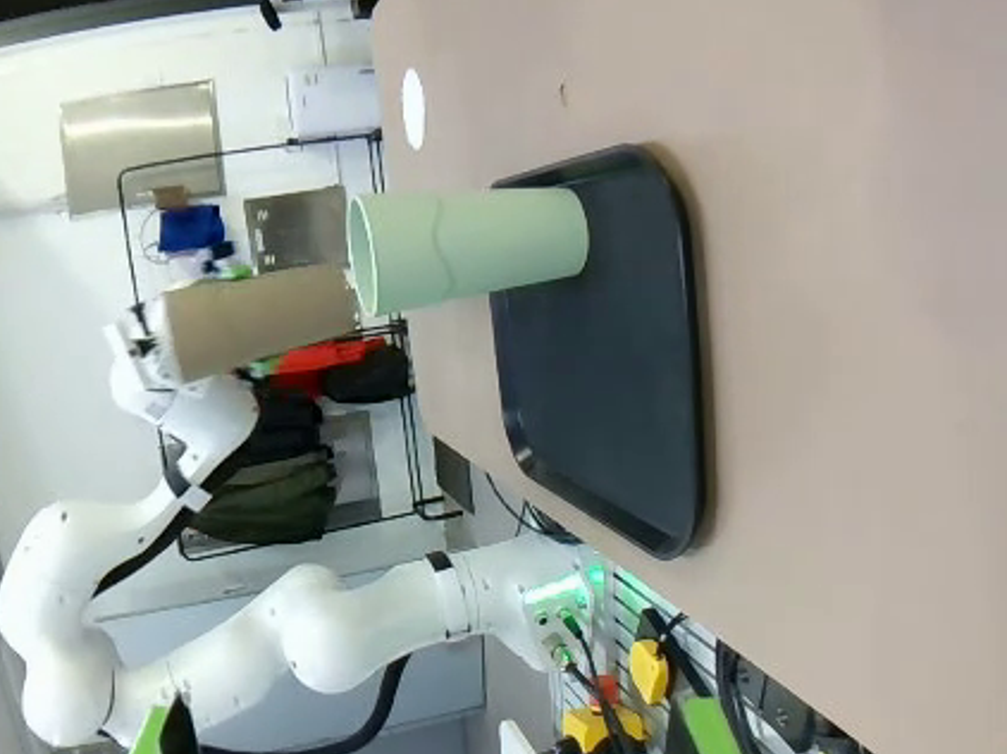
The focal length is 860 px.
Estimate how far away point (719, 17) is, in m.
0.38
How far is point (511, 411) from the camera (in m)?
0.80
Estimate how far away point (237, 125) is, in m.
3.97
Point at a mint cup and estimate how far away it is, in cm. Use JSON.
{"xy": [428, 249], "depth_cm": 54.5}
